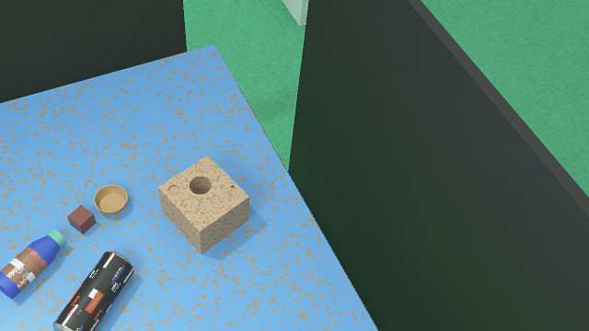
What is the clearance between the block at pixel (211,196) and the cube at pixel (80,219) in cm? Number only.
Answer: 11
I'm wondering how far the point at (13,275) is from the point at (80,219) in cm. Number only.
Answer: 13
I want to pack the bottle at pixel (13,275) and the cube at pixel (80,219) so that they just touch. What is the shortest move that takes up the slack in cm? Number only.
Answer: 3
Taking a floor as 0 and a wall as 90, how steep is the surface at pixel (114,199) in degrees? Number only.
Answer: 2
